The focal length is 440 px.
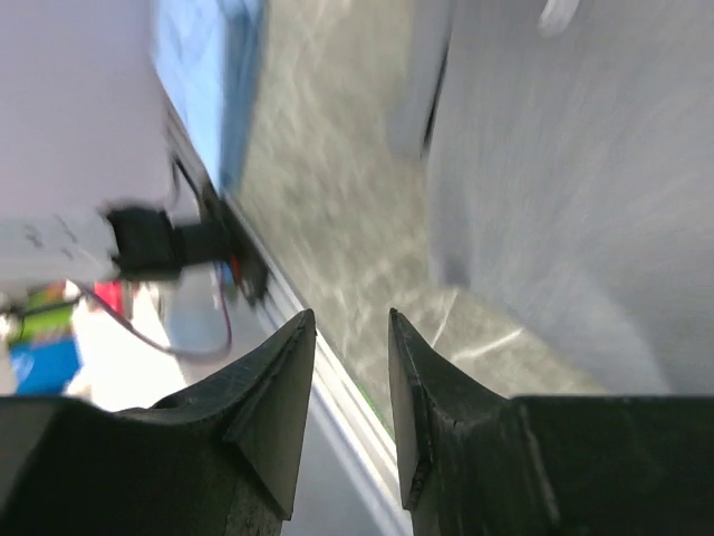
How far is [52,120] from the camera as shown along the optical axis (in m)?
0.619

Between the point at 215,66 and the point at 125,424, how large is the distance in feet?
1.501

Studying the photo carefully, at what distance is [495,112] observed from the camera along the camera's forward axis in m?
0.215

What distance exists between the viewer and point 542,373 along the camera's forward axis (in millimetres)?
229

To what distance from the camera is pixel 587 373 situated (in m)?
0.209

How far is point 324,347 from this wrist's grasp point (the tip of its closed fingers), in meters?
0.278

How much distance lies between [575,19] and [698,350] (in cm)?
14.1

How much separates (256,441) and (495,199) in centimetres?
19.1

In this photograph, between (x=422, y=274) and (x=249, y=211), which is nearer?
(x=422, y=274)

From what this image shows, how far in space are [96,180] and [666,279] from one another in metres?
0.789

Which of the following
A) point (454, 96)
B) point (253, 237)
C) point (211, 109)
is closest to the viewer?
point (454, 96)

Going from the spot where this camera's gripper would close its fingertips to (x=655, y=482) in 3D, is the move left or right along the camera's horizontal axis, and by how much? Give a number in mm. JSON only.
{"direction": "right", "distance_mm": 25}

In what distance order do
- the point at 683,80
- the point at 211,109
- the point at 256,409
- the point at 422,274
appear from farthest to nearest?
the point at 211,109 → the point at 422,274 → the point at 683,80 → the point at 256,409

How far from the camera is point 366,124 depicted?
0.309m

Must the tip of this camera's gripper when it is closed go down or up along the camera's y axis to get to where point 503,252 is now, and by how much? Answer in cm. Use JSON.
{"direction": "up", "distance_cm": 2.5}

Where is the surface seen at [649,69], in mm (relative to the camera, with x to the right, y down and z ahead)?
(109, -75, 166)

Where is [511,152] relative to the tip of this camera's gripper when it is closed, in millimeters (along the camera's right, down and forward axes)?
(76, -74, 64)

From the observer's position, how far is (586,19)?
175 millimetres

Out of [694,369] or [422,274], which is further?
[422,274]

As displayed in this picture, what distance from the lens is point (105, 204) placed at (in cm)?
74.6

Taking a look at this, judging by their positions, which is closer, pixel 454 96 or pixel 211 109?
pixel 454 96

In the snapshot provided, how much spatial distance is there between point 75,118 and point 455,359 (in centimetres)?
65.8

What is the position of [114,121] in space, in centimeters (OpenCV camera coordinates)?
(-38.5, -22.1, 66.5)

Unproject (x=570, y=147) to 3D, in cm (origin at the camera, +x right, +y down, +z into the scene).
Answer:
(9.1, -5.2, 19.4)

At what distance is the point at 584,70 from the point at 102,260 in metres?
0.432

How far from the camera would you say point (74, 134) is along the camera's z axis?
0.646 m

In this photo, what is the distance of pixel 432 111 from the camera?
24.9 centimetres
